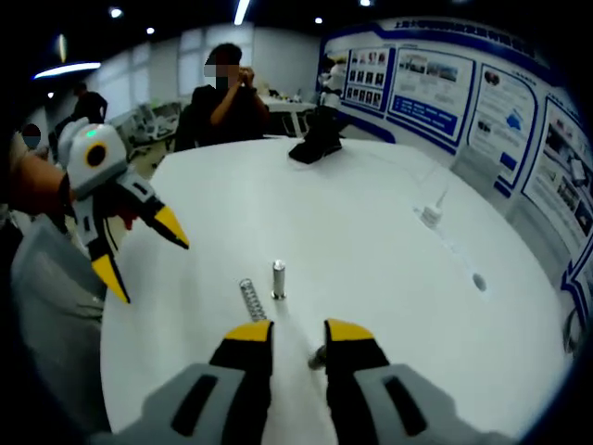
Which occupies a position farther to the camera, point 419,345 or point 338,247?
point 338,247

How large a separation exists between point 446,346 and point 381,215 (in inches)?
10.14

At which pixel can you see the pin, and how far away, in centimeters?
(279,279), 18.3 centimeters

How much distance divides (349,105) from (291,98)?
168.3 cm

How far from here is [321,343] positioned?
0.568 feet

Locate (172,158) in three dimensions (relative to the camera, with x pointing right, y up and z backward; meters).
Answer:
(-0.402, 0.226, -0.493)

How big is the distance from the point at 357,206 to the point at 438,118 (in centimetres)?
215.0

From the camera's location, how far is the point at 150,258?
0.729 ft

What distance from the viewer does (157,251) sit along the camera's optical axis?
233 mm

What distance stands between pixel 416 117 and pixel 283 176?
2.326 metres

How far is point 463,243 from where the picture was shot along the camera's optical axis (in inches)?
12.36

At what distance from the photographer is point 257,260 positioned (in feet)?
0.805

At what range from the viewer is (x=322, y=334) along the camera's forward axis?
0.594ft

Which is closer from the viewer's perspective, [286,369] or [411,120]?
[286,369]

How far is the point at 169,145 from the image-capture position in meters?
2.126

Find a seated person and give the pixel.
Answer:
(227, 93)

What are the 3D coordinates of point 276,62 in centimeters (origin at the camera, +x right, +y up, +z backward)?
(-49.7, 358.8, -303.6)

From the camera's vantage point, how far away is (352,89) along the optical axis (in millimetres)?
2688
